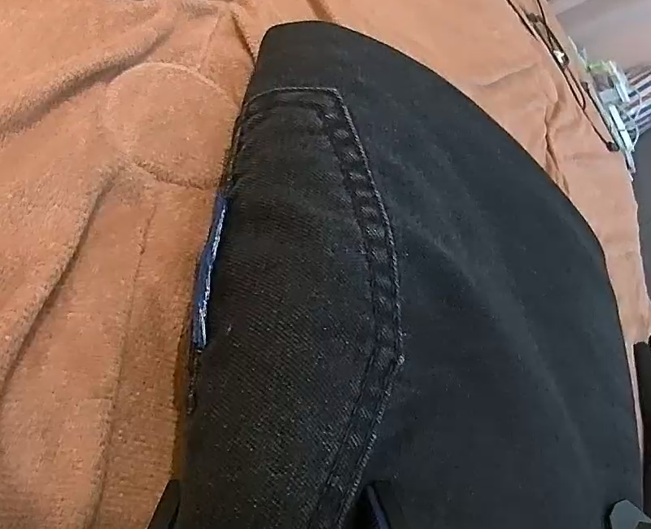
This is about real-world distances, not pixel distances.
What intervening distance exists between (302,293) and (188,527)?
55mm

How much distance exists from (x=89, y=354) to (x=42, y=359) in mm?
10

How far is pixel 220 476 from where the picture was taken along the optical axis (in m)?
0.089

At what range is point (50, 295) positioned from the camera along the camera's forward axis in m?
0.094

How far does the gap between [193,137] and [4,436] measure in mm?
93

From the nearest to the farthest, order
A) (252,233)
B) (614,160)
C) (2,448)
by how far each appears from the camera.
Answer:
(2,448)
(252,233)
(614,160)

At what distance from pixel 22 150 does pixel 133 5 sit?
70 millimetres

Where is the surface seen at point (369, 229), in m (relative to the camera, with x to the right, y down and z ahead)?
(0.011, -0.008, 0.121)

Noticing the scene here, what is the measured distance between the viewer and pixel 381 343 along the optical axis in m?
0.107

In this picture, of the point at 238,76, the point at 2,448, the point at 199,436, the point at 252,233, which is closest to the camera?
the point at 2,448

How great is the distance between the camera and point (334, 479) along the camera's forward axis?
9.1cm

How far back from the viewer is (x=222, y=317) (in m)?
0.110

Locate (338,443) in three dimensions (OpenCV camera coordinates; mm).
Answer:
(3, 35, 95)

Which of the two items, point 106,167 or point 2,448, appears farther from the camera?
point 106,167

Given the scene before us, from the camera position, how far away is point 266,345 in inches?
4.08

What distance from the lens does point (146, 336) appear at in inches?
4.25

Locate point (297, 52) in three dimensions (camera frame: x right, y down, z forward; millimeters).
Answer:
(-8, -74, 164)

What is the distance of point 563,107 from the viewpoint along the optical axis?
1.652ft

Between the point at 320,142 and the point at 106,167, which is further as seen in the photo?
the point at 320,142

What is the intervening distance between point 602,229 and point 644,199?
1.130 metres

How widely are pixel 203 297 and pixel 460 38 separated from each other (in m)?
0.320

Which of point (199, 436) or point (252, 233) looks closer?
point (199, 436)

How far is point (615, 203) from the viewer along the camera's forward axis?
585 millimetres
